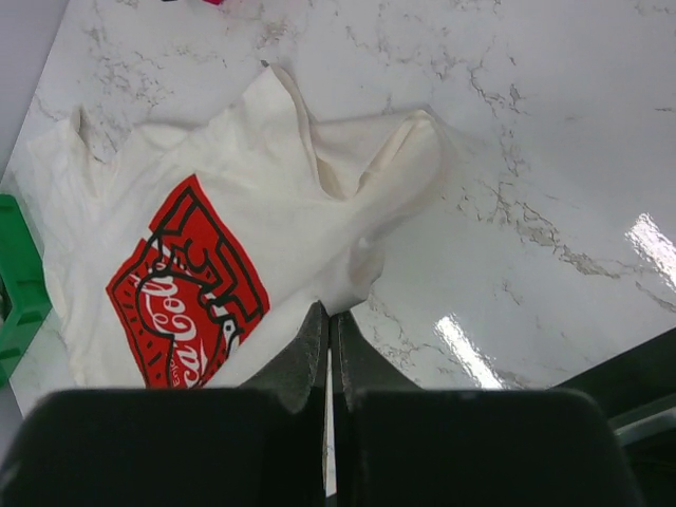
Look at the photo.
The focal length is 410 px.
The spot at pixel [223, 42] lies at roughly 41.0 centimetres from the camera.
Comparing the shirt @ [306, 201] and the spot at pixel [191, 335], the smaller distance from the camera belongs to the shirt @ [306, 201].
The depth at the spot at pixel [141, 225] is 50.9 centimetres.
